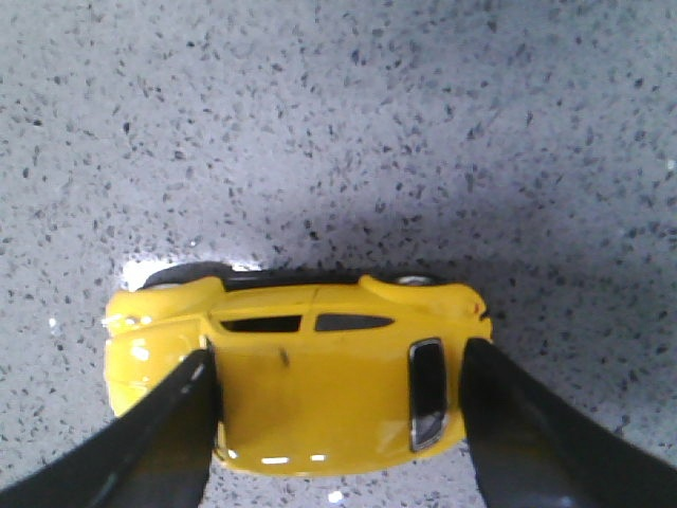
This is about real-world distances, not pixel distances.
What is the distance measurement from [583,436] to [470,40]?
102mm

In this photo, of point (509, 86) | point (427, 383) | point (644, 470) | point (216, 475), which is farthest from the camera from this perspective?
point (216, 475)

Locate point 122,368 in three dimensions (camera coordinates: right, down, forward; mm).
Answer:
(-49, 29, 121)

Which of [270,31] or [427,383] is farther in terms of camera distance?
[270,31]

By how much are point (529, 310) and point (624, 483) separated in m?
0.087

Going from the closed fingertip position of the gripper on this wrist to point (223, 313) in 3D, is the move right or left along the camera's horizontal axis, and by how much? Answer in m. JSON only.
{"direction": "left", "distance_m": 0.028}

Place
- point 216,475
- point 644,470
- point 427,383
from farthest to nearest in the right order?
point 216,475 > point 427,383 > point 644,470

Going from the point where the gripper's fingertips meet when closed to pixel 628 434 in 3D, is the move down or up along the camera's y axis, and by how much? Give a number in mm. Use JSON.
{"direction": "down", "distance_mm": 23}

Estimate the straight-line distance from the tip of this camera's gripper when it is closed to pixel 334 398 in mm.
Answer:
8

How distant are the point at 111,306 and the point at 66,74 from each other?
6.8cm

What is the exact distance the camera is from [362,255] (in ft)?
0.484

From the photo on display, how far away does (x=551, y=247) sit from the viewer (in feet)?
0.472

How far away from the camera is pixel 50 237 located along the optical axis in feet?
0.501

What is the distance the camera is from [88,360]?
0.157 metres

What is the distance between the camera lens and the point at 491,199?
14.3 cm

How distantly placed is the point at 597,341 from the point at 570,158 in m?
0.052

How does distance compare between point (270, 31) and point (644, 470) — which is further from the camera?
point (270, 31)

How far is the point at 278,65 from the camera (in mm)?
142

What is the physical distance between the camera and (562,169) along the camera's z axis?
0.463 ft

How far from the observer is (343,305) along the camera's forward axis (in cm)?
11.9

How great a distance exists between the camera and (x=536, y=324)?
147 mm

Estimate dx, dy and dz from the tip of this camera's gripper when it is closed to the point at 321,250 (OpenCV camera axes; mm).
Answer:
(-7, -30, 32)

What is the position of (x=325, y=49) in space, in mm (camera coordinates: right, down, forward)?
(-3, -52, 141)

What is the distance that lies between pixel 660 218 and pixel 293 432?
111mm

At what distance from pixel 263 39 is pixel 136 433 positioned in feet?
0.342

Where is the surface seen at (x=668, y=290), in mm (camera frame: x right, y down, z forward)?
(91, 13, 144)

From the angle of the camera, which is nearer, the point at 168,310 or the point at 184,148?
the point at 168,310
